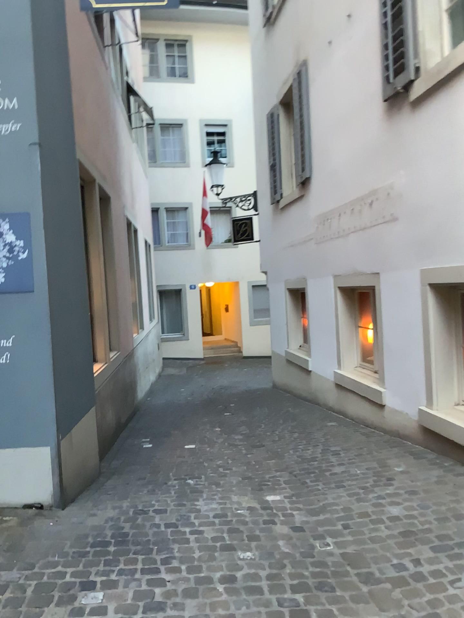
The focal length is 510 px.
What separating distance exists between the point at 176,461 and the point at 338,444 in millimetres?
1495

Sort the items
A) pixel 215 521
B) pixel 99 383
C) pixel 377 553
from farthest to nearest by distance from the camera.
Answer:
pixel 99 383
pixel 215 521
pixel 377 553

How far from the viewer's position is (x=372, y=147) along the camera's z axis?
4977 mm

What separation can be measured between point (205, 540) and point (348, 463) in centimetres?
170

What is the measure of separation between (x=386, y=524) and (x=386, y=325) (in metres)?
2.37

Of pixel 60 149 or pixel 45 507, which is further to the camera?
pixel 60 149

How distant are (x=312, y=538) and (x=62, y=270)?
7.70 ft

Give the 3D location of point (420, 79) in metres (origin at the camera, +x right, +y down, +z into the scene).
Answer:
(1.47, -1.72, 3.96)

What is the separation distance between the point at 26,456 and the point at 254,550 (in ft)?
5.09

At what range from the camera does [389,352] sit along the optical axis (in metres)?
4.92

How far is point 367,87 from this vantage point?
16.3 feet

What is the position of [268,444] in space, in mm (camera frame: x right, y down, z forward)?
(360, 1373, 4953)

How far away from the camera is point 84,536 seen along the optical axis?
9.25ft

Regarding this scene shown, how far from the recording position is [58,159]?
144 inches

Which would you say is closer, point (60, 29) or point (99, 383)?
point (60, 29)

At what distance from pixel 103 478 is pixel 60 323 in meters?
1.33

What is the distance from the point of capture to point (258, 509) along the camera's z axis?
322cm

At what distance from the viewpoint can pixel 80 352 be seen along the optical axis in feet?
12.7

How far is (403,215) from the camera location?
448cm

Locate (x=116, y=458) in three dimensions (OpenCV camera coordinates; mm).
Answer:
(-1023, 1394, 4562)

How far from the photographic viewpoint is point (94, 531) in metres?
2.88

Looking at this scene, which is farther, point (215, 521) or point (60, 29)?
point (60, 29)

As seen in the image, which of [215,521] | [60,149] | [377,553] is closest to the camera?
[377,553]
